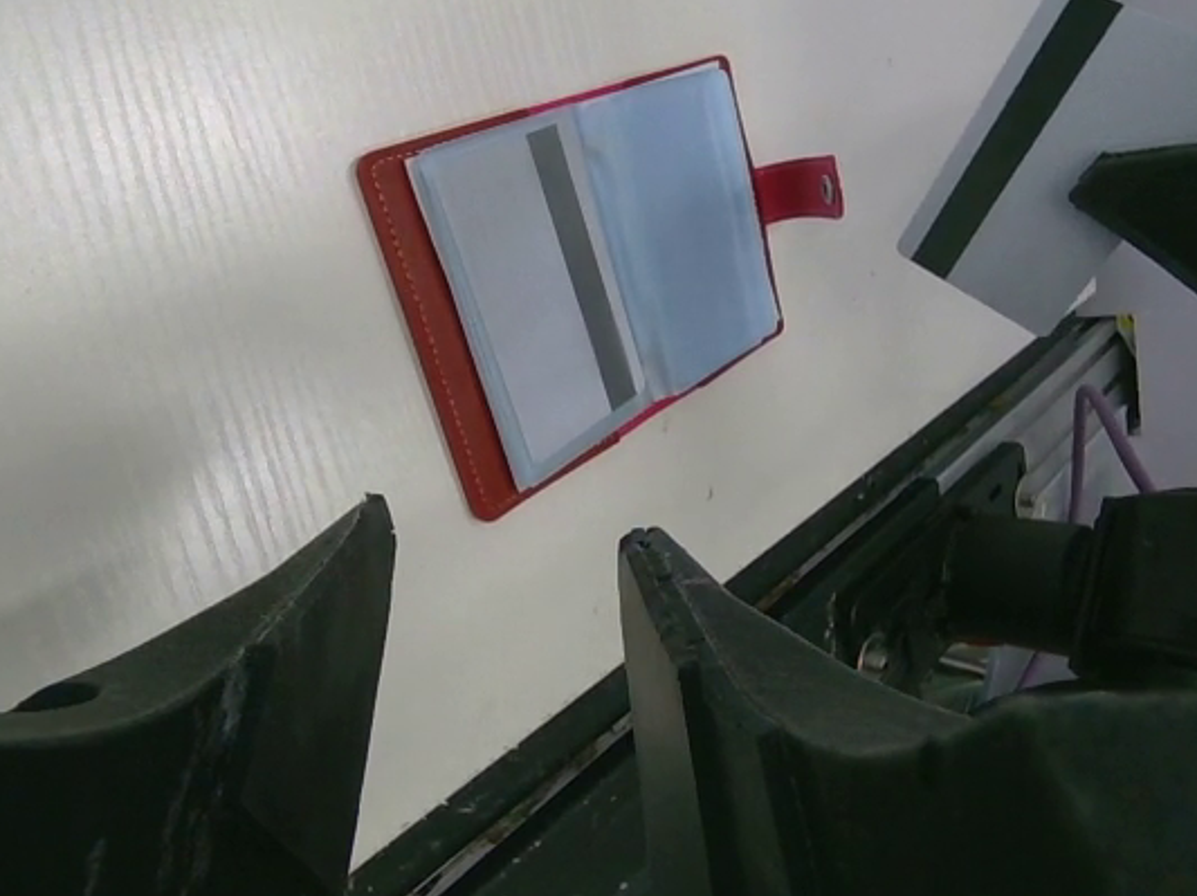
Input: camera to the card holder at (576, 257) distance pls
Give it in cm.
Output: About 25.8cm.
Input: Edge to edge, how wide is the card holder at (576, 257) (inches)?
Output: About 3.9in.
